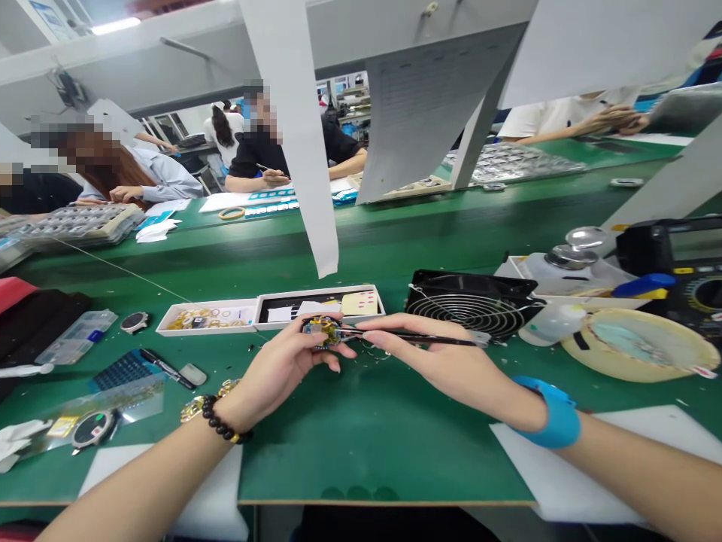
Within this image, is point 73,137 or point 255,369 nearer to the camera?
point 255,369

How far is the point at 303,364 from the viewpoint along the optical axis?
0.265 metres

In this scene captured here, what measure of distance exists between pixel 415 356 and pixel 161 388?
35.4 centimetres

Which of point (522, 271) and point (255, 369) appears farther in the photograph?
point (522, 271)

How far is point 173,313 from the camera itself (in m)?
0.371

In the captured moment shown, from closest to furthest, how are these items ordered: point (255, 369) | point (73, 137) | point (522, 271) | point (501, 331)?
point (255, 369) < point (501, 331) < point (522, 271) < point (73, 137)

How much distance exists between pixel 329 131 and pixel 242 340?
953mm

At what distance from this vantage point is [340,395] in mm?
290

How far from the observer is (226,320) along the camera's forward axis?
1.233ft

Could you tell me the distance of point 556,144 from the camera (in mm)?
1048

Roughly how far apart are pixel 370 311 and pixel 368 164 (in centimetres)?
30.9

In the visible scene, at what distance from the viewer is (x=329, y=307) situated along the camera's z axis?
1.310 ft

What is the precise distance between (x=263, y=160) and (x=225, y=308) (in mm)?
856

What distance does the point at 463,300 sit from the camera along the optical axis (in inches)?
11.59

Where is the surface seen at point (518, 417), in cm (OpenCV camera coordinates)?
(11.7, 15.2, 21.9)

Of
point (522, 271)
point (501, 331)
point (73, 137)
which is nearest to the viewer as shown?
point (501, 331)

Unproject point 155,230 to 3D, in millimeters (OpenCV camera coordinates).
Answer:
(-670, -179, 632)

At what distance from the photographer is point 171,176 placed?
0.857 m

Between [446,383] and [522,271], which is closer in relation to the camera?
[446,383]

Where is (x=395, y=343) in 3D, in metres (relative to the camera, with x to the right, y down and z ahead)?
(0.028, 0.087, 0.225)

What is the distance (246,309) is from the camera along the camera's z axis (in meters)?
0.398

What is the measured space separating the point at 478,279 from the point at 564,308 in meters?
0.092

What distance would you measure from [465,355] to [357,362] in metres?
0.152
